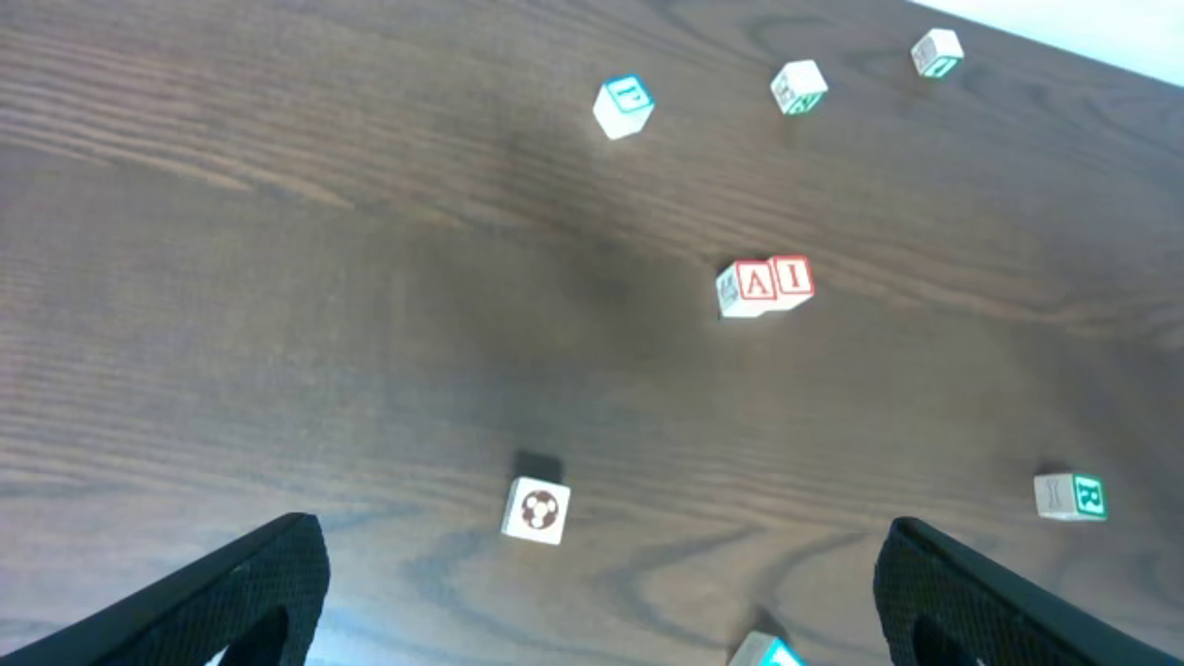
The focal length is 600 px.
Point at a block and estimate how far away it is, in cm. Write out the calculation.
Position in the image: (622, 108)
Opposite edges: (607, 80), (638, 131)
Apparent span = sqrt((638 - 607)^2 + (131 - 80)^2) = 60 px
True span: about 4.3 cm
Distance from the camera = focal length * true span / apparent span = 600 * 4.3 / 60 = 43.0 cm
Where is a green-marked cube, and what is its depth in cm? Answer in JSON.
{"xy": [938, 54], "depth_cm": 55.5}
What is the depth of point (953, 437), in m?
0.46
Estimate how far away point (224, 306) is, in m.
0.35
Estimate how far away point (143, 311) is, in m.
0.33
